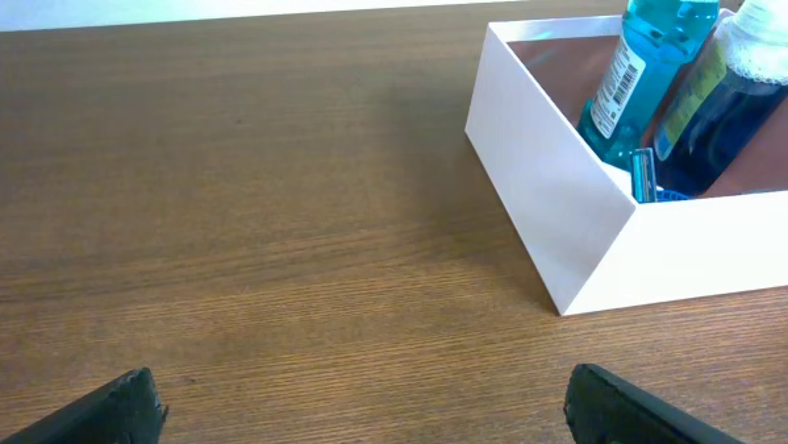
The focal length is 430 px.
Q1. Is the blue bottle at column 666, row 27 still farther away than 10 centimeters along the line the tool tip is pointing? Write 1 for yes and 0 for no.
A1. 1

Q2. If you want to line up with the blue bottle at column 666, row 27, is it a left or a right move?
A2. Right.

